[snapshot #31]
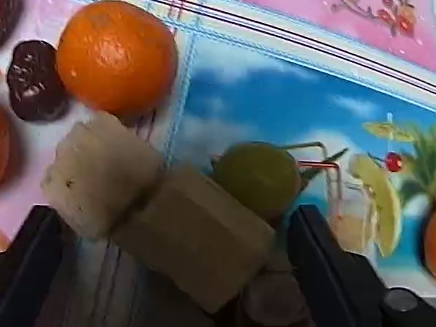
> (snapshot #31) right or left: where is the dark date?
Left.
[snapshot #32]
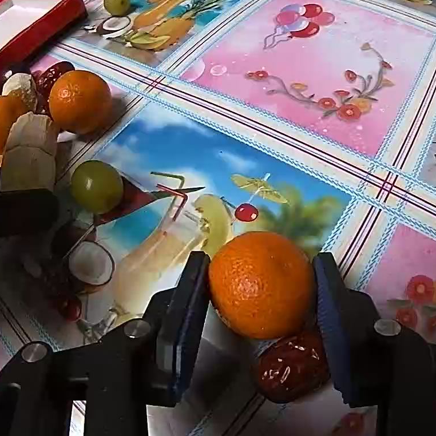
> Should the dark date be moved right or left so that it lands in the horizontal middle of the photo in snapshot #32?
Left.
